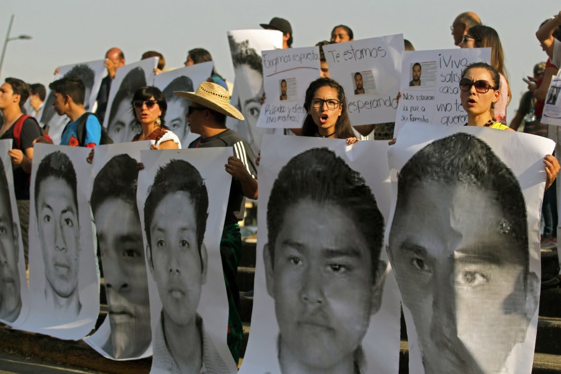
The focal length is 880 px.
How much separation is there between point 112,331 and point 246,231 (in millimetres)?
4471

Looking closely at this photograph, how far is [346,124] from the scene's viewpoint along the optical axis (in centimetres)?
521

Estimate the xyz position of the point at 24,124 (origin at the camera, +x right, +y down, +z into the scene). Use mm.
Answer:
(-2359, -577, 8086)

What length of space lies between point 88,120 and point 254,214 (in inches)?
296

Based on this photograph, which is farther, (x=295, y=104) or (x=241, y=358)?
(x=295, y=104)

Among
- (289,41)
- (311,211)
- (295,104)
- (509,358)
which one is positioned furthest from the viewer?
(289,41)

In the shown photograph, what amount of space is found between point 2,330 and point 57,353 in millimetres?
972

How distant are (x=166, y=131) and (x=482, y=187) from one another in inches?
111

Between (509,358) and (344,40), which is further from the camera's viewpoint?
(344,40)

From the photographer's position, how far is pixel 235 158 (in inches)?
215

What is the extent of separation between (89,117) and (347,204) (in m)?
3.31

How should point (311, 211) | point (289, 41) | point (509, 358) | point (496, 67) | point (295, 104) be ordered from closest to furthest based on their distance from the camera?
point (509, 358), point (311, 211), point (496, 67), point (295, 104), point (289, 41)

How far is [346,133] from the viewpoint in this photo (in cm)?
520

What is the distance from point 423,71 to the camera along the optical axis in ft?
20.8

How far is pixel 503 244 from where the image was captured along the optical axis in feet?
13.8

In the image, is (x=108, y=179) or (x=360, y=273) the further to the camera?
(x=108, y=179)

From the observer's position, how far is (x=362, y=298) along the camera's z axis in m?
4.79

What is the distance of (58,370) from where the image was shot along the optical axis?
7.05m

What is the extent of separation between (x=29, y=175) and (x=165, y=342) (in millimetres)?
2920

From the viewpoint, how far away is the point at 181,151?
575 centimetres

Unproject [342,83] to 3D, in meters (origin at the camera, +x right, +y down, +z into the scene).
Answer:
(0.52, -0.86, 7.30)

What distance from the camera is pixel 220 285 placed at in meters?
5.51

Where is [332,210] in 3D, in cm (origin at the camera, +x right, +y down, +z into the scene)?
(29, 13, 487)
